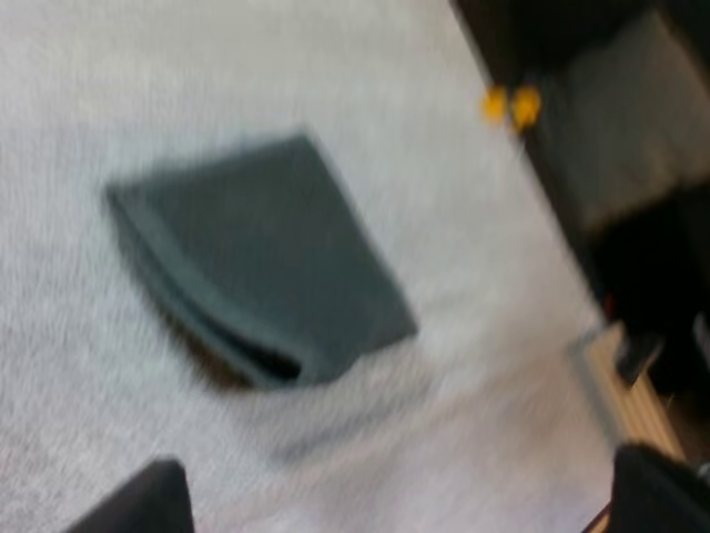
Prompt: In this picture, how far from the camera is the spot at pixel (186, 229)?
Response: 12.7 inches

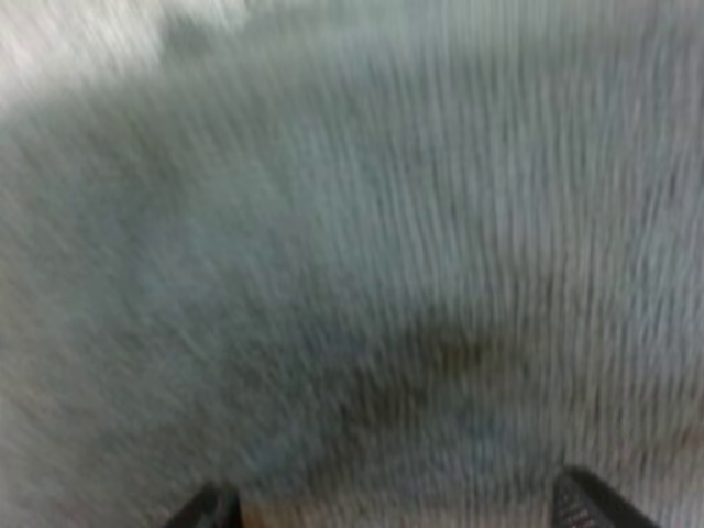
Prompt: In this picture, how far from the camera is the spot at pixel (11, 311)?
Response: 5.5 inches

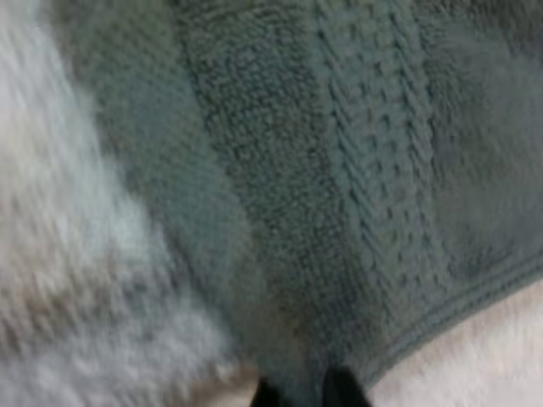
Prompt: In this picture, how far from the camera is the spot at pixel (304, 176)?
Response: 4.0 inches

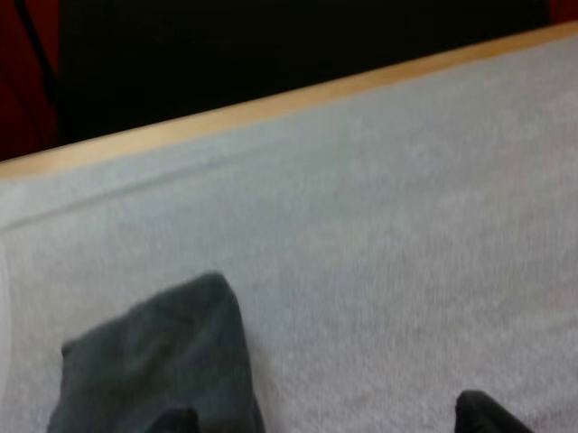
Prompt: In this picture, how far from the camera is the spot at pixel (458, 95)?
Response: 23.9 inches

